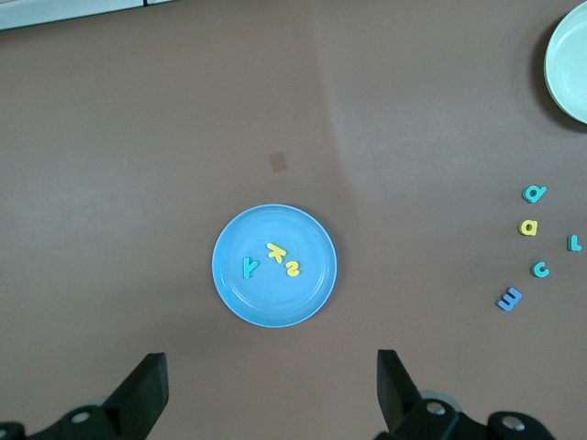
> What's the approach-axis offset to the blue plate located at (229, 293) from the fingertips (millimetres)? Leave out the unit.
406
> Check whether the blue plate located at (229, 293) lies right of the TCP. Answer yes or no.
No.
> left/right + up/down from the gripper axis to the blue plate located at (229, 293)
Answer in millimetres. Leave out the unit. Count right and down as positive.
(-99, 87)
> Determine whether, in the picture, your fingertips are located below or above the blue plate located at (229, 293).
Below.
